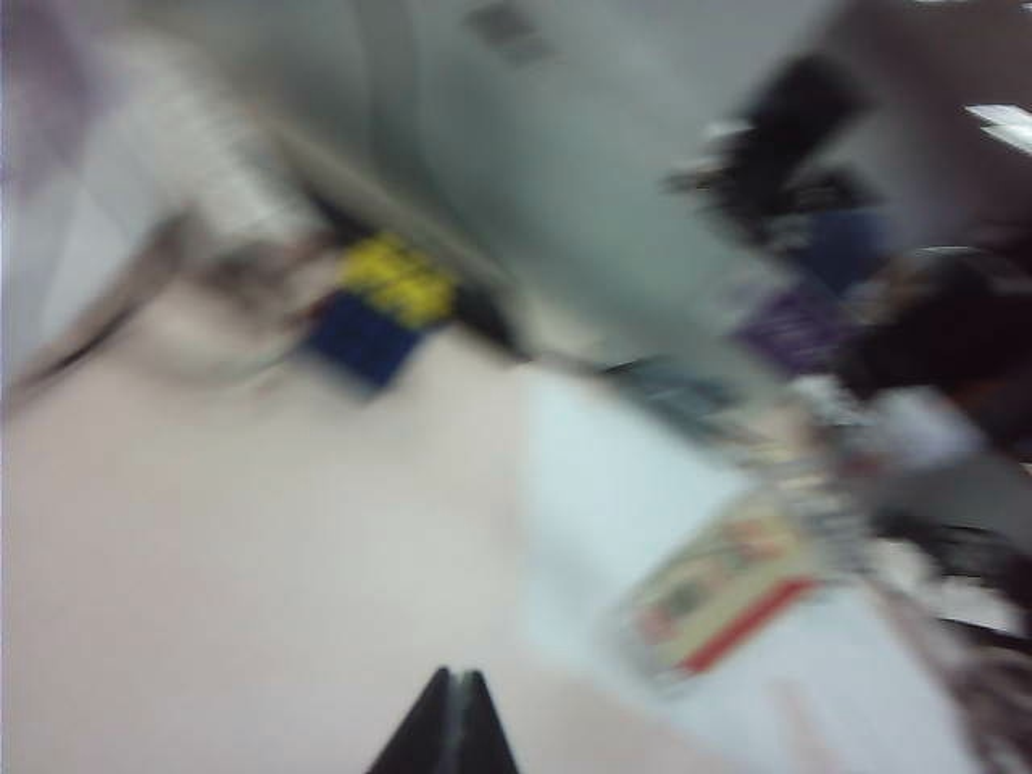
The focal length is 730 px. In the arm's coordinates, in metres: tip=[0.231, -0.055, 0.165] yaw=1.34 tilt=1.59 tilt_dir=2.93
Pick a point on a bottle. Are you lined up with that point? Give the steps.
Bottle: pixel (726, 587)
Spot straight below the gripper: below the image
Error right in the image ≈ 0.190 m
Error up in the image ≈ 0.217 m
Image right, in the arm's axes = (cos(yaw), sin(yaw)) = (cos(1.34), sin(1.34)) = (0.229, 0.973)
Image up, in the arm's axes = (-sin(yaw), cos(yaw)) = (-0.973, 0.229)
Move = error right × image right + error up × image up = 0.190 × (0.229, 0.973) + 0.217 × (-0.973, 0.229) = (-0.168, 0.235) m
Target = tip + move = (0.231, -0.055) + (-0.168, 0.235) = (0.063, 0.180) m
Length of the move = √((-0.168)² + 0.235²) = 0.289 m
Lined up (within 0.02 m)? 0.289 ≥ 0.02, so no
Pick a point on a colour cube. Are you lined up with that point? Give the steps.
Colour cube: pixel (379, 308)
Spot straight below the gripper: below the image
Error right in the image ≈ -0.024 m
Error up in the image ≈ 0.310 m
Image right, in the arm's axes = (cos(yaw), sin(yaw)) = (cos(1.34), sin(1.34)) = (0.229, 0.973)
Image up, in the arm's axes = (-sin(yaw), cos(yaw)) = (-0.973, 0.229)
Move = error right × image right + error up × image up = -0.024 × (0.229, 0.973) + 0.310 × (-0.973, 0.229) = (-0.307, 0.048) m
Target = tip + move = (0.231, -0.055) + (-0.307, 0.048) = (-0.076, -0.007) m
Length of the move = √((-0.307)² + 0.048²) = 0.311 m
Lined up (within 0.02 m)? 0.311 ≥ 0.02, so no
